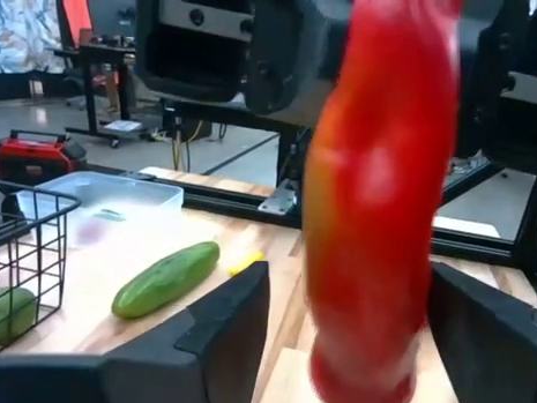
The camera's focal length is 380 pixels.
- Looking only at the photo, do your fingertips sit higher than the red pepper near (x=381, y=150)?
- no
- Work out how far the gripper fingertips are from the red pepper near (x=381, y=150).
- 4.7 centimetres
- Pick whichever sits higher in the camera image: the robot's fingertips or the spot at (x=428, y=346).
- the robot's fingertips
